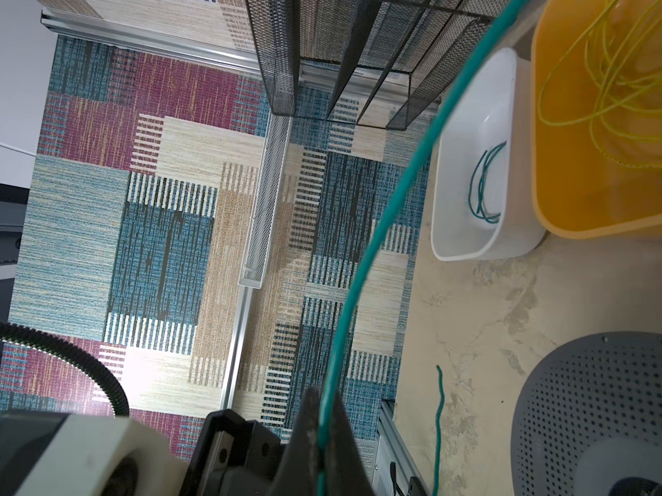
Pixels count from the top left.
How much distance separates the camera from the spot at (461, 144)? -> about 469 mm
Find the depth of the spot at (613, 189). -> about 255 mm
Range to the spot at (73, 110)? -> about 647 mm
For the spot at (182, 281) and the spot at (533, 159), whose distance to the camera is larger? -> the spot at (182, 281)
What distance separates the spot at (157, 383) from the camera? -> about 677 mm
